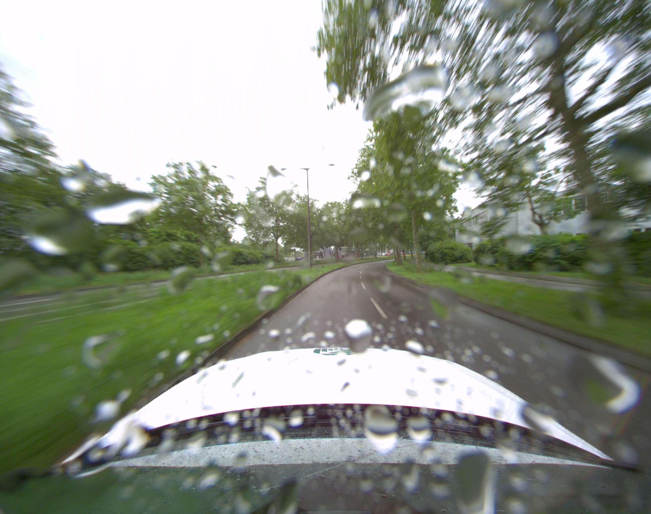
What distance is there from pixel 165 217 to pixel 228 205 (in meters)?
5.38

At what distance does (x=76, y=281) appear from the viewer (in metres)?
13.2

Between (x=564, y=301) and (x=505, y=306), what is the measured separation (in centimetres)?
156

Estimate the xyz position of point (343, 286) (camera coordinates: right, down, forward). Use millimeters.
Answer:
(709, 1649, 13184)

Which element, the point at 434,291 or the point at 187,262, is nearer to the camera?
the point at 434,291

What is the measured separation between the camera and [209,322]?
4421 millimetres

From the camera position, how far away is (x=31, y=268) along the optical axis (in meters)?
17.9

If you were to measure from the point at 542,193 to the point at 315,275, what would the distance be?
12754 millimetres

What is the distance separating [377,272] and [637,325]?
21.5m

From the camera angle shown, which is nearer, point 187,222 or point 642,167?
point 642,167

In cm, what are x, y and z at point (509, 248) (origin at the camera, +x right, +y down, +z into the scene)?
(1386, -55, 1882)

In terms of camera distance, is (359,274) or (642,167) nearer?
(642,167)

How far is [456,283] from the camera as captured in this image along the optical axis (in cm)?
1139

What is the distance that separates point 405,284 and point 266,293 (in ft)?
30.8

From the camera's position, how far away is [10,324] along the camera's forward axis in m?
3.82

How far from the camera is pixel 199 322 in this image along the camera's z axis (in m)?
4.35

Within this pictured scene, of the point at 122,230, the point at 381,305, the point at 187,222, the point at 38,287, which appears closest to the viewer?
the point at 381,305

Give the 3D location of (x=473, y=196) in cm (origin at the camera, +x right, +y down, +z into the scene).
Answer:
(665, -270, 1130)

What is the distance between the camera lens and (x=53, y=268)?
61.6 feet

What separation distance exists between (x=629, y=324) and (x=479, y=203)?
22.2 ft

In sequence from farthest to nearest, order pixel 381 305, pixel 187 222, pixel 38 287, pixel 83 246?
1. pixel 187 222
2. pixel 83 246
3. pixel 38 287
4. pixel 381 305

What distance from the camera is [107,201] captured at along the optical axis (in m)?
30.1

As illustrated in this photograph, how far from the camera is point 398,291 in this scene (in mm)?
11252
